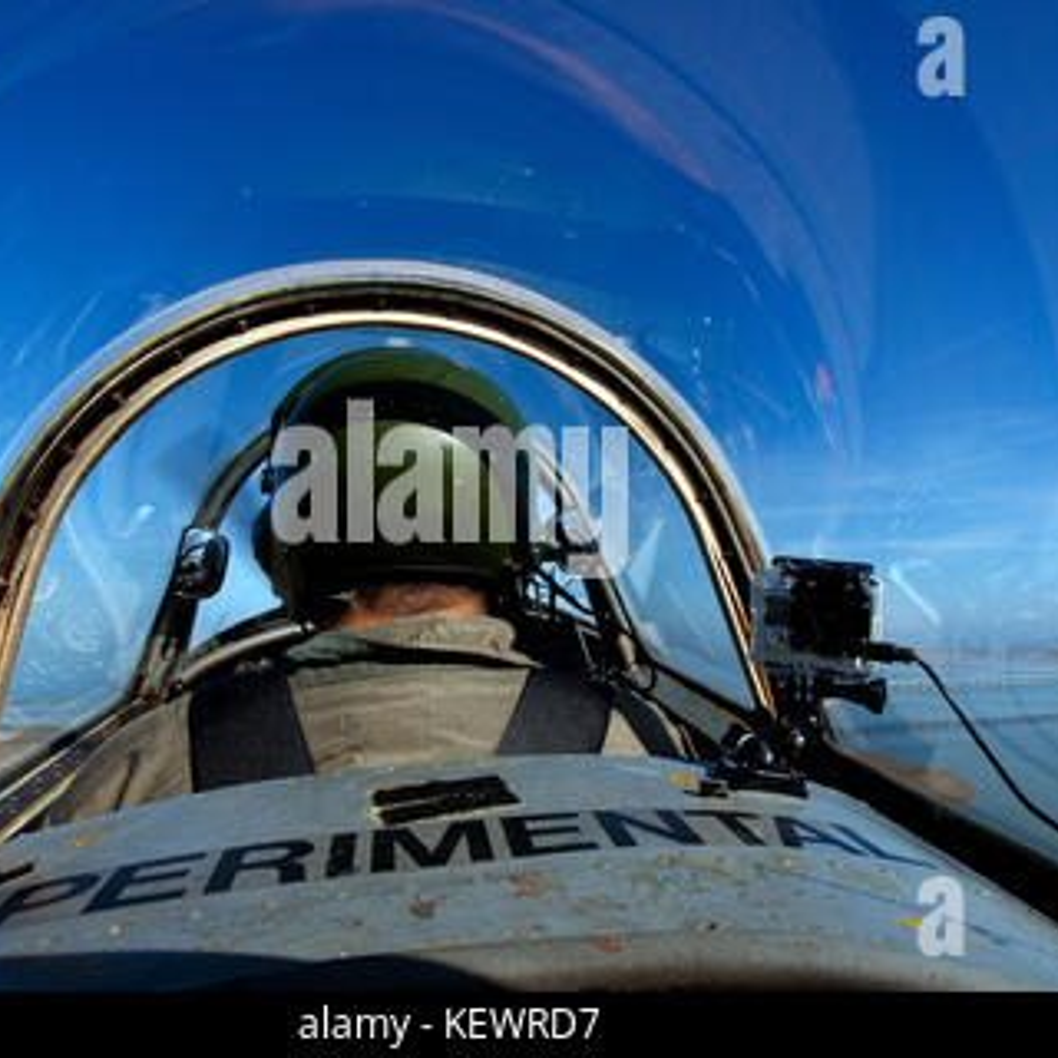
Depth difference? point (51, 434) vs. the green flight helmet at pixel (395, 481). No need to be exact. -> Around 27cm
What margin of depth does point (345, 517) have over point (461, 676)? No need to be exact. -> Around 13cm
Tell me the distance between the flight suit at pixel (348, 709) and the green flight helmet at pixel (395, 481). No need to be exact. -> Around 25cm
does the shoulder harness strap at pixel (246, 732) sit closer to the lens than point (699, 517) does
Reply YES or NO. -> YES
Give the depth of the flight suit at pixel (348, 709) relative to the camera. No need to be exact. -> Around 67cm
